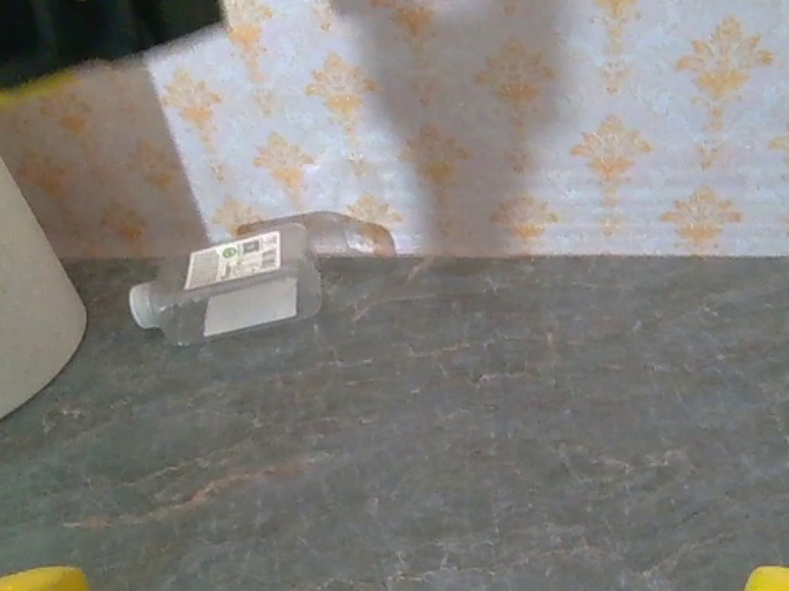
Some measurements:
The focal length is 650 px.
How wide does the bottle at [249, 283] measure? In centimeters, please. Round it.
8 cm.
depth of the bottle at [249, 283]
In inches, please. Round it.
21 in.
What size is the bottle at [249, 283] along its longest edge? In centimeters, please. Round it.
17 cm.
